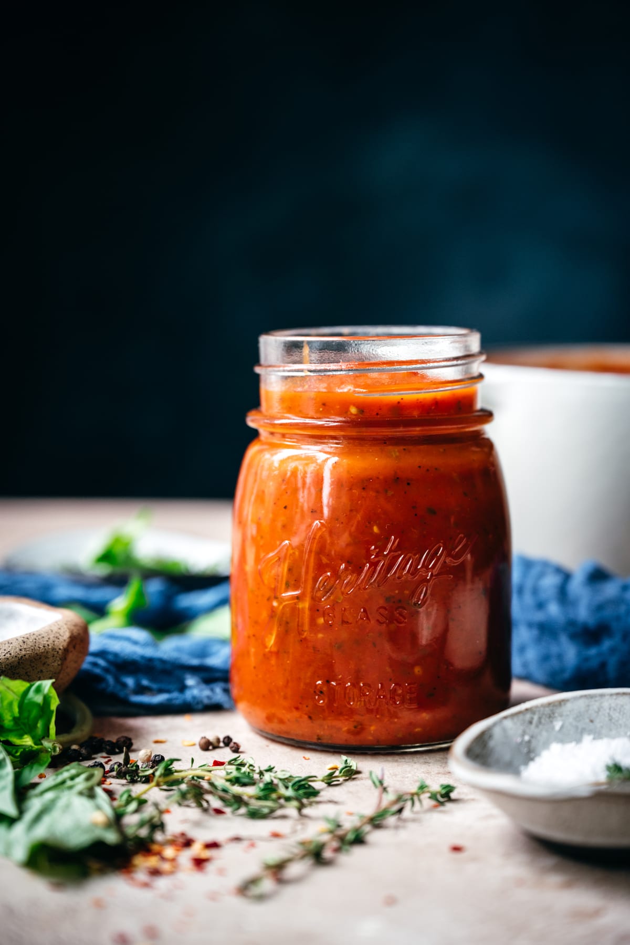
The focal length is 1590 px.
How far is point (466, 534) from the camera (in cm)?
49.2
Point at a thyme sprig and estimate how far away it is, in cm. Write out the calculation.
Location: (224, 789)
Edge pixels: (120, 795), (356, 772)
Size in the image = √((356 - 120)² + (795 - 772)²) = 237 px
True size ≈ 6.8 cm
Distance from the camera = focal length × true size / size in the image = 1590 × 6.8 / 237 = 45.6 cm
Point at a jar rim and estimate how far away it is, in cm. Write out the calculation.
Location: (367, 348)
Edge pixels: (260, 352), (479, 344)
Size in the image = √((479 - 260)² + (352 - 344)²) = 219 px
True size ≈ 6.9 cm
Distance from the camera = focal length × true size / size in the image = 1590 × 6.9 / 219 = 50.1 cm
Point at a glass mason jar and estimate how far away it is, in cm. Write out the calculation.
Location: (370, 542)
Edge pixels: (367, 748), (373, 329)
Size in the image = √((373 - 367)² + (748 - 329)²) = 419 px
True size ≈ 13.0 cm
Distance from the camera = focal length × true size / size in the image = 1590 × 13.0 / 419 = 49.3 cm
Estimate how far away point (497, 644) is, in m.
0.508
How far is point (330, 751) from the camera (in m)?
0.495
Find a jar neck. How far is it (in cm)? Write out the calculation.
Location: (369, 373)
Edge pixels: (262, 375), (479, 371)
Size in the image = √((479 - 262)² + (375 - 371)²) = 217 px
True size ≈ 6.8 cm
Distance from the camera = focal length × true size / size in the image = 1590 × 6.8 / 217 = 49.8 cm
